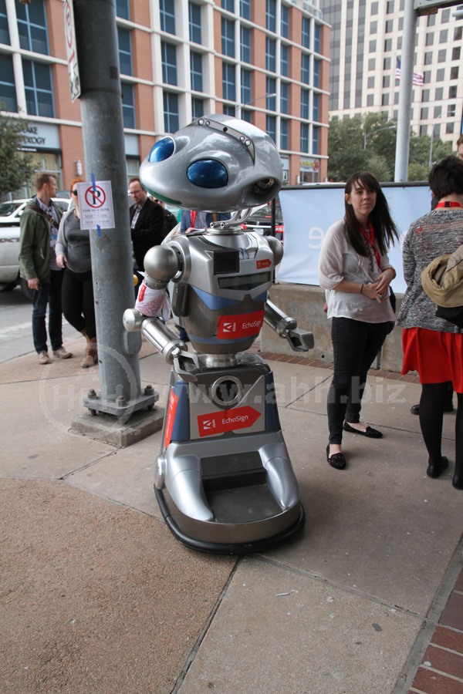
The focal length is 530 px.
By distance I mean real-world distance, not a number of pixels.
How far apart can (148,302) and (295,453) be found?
1575mm

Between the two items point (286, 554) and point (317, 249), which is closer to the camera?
point (286, 554)

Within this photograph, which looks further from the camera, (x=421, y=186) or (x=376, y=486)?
(x=421, y=186)

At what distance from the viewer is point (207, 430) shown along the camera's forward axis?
9.07 feet

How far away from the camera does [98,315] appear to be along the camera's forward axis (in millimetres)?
3789

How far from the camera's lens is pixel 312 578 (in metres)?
2.39

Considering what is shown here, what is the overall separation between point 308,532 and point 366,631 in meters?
0.69

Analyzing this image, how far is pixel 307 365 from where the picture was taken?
5.46m

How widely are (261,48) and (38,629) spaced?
1939 inches

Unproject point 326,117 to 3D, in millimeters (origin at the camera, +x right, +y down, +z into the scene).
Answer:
(9826, -23670, 54438)

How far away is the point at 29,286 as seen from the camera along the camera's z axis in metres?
5.42

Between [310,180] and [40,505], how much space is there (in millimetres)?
52948

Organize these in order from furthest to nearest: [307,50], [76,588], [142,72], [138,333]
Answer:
[307,50] → [142,72] → [138,333] → [76,588]

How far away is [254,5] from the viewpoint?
139 ft

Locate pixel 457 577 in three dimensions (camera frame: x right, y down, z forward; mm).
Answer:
(1012, 1036, 2367)

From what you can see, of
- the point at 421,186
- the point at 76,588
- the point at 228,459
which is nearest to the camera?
the point at 76,588

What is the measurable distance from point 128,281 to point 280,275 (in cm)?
262

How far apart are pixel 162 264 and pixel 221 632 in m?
1.59

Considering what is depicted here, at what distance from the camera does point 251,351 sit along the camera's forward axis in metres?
6.22

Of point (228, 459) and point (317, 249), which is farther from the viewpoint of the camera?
point (317, 249)

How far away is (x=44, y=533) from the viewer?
276cm

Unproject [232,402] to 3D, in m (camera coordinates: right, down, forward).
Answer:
(0.01, 0.29, 2.77)

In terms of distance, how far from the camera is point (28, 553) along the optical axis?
2602mm
